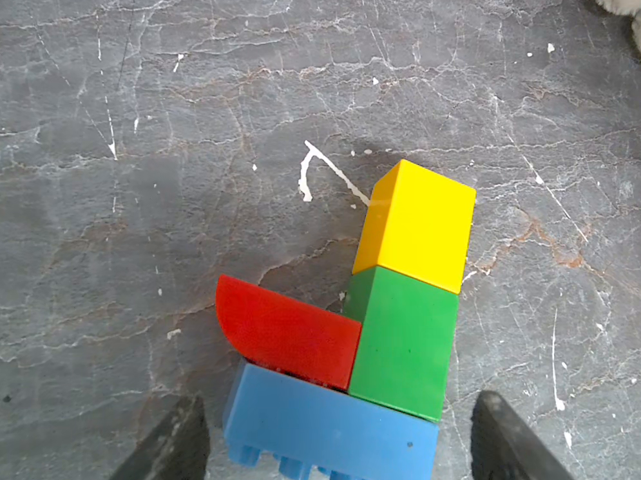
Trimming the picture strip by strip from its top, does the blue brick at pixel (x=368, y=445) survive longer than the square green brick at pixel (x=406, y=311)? yes
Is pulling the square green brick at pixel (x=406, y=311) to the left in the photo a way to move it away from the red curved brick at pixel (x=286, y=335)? no
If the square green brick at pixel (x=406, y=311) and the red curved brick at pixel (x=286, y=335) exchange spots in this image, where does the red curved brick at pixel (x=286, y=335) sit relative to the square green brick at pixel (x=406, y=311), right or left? right
